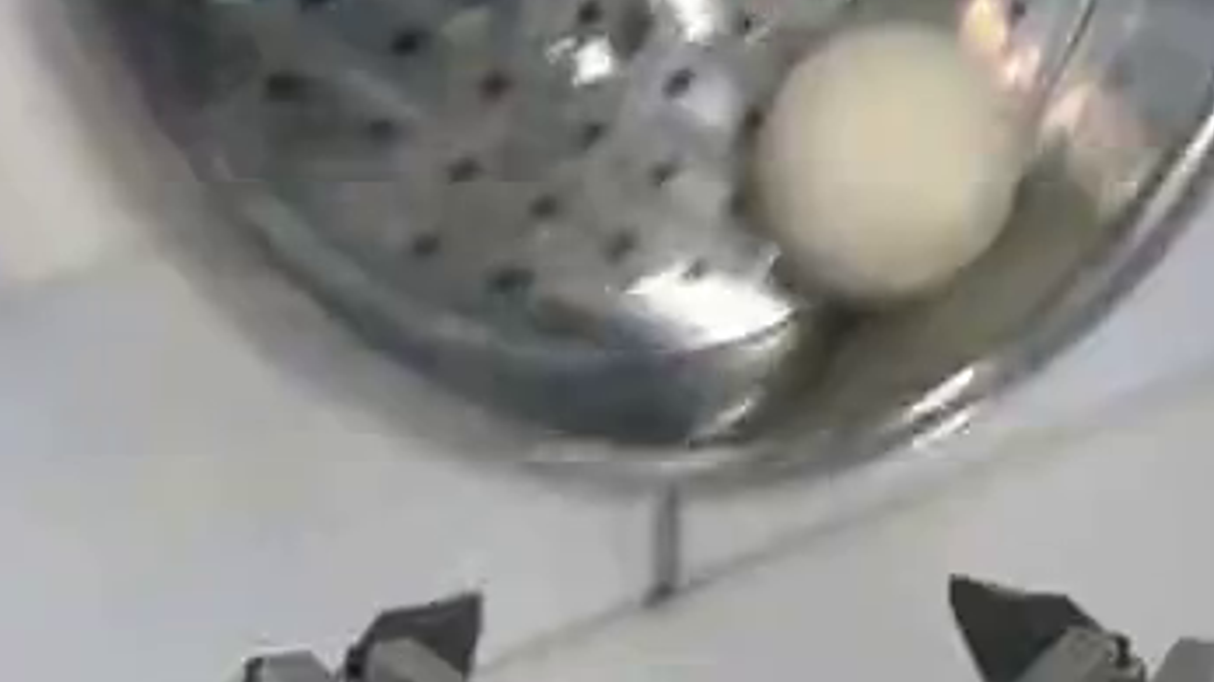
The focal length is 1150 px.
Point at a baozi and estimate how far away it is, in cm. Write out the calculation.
Location: (886, 159)
Endpoints: (850, 34), (919, 291)
Apparent span = sqrt((919 - 850)^2 + (291 - 34)^2) = 266 px
True span ≈ 7.2 cm
Depth = focal length * true span / apparent span = 1150 * 7.2 / 266 = 31.1 cm
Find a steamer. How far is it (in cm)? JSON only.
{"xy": [418, 169], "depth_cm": 29.1}
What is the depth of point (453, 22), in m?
0.281
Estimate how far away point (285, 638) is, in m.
0.480
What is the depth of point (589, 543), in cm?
52.3
